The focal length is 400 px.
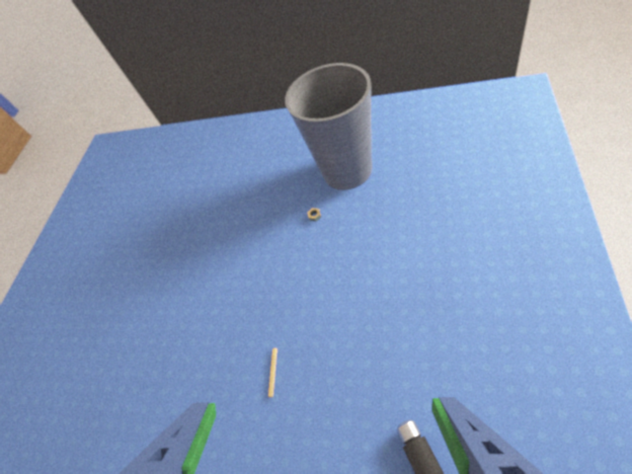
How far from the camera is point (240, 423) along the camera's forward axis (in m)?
0.33

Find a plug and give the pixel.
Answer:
(418, 449)

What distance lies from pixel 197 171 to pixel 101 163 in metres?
0.17

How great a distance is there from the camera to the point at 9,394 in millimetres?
401

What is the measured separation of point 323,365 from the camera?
1.120 ft

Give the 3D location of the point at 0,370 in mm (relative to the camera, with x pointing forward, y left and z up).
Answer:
(420, 333, -141)

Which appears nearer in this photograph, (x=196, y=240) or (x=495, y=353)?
(x=495, y=353)

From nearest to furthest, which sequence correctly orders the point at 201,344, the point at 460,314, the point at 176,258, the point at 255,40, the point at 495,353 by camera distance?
the point at 495,353, the point at 460,314, the point at 201,344, the point at 176,258, the point at 255,40

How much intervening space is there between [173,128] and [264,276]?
0.31 m

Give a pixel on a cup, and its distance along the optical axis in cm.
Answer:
(342, 132), 36.2 cm

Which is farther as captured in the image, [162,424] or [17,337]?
[17,337]

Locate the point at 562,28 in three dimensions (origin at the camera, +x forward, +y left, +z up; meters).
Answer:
(1.686, -1.045, 0.886)

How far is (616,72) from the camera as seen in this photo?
148.2 centimetres

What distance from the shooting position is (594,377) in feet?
0.95

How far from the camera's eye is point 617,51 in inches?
60.52

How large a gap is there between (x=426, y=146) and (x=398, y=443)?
0.30 meters

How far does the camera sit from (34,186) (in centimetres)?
197.7

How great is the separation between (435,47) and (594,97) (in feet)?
3.90

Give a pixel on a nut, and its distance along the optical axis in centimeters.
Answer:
(312, 212), 43.2 centimeters

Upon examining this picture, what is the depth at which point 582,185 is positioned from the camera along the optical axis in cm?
37.6
